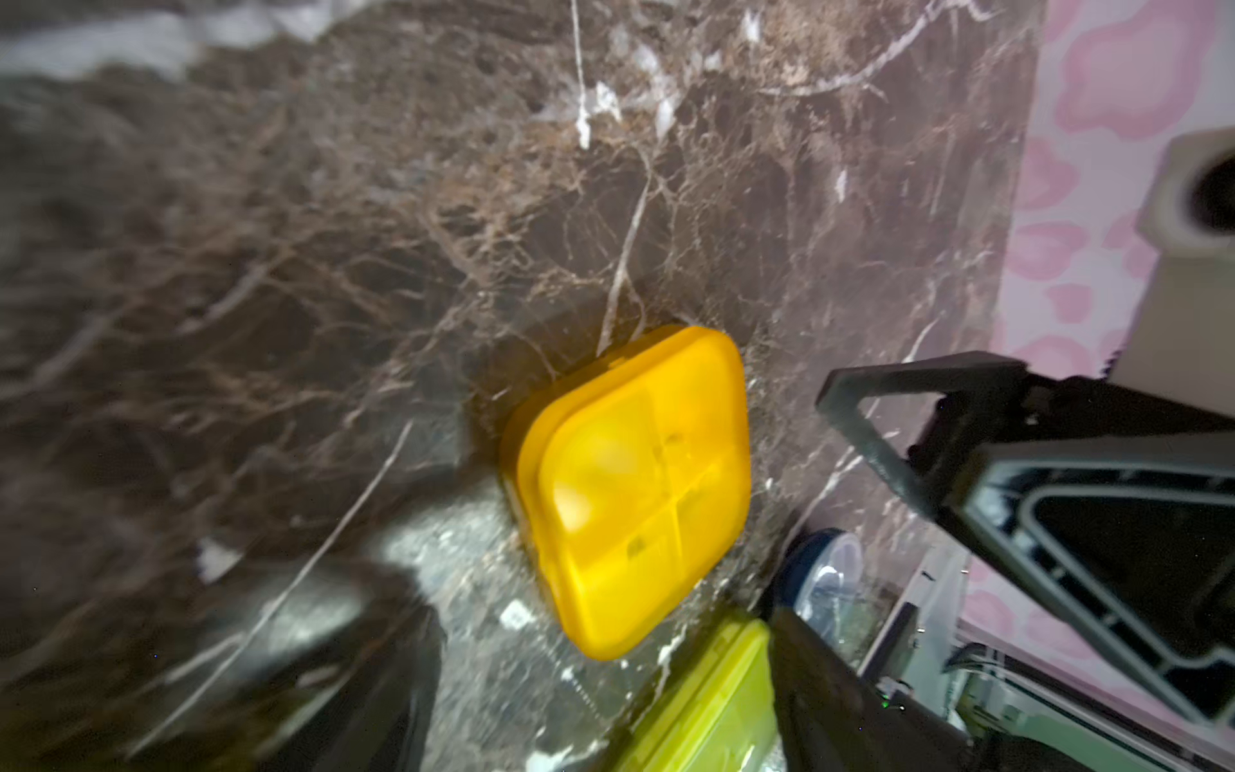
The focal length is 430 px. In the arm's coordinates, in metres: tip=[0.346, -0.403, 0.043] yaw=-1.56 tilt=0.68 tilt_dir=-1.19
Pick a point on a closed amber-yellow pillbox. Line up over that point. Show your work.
Closed amber-yellow pillbox: at (634, 488)
Spot straight below the gripper: (580, 605)
Error right in the image ~ 0.016 m
Error up in the image ~ 0.024 m
Image right, in the arm's axes = (cos(yaw), sin(yaw)) = (cos(-1.56), sin(-1.56)) = (0.011, -1.000)
Image up, in the arm's axes = (-sin(yaw), cos(yaw)) = (1.000, 0.011)
Move = error right * image right + error up * image up = 0.016 * (0.011, -1.000) + 0.024 * (1.000, 0.011) = (0.024, -0.016) m
Goal = tip + move = (0.346, -0.403) + (0.024, -0.016) = (0.370, -0.419) m
Distance to move = sqrt(0.024**2 + (-0.016)**2) = 0.029 m
Lined up already (within 0.02 m)? 0.029 >= 0.02, so no
